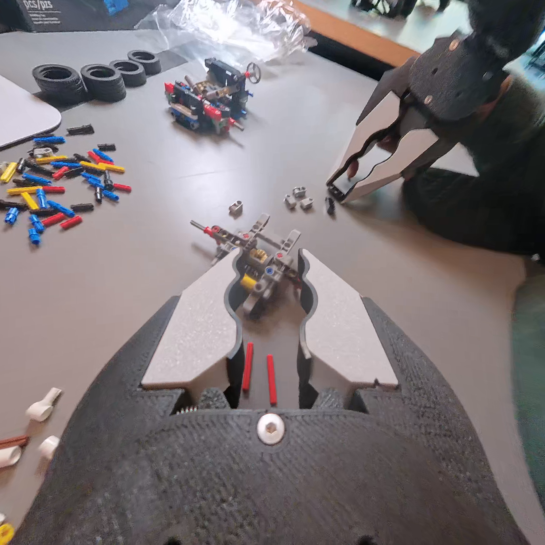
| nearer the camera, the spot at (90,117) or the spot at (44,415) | the spot at (44,415) |
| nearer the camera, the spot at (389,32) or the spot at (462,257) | the spot at (462,257) |
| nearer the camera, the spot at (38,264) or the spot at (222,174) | the spot at (38,264) |
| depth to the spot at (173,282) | 18.6 centimeters |
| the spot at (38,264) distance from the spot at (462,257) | 40.9 centimeters |
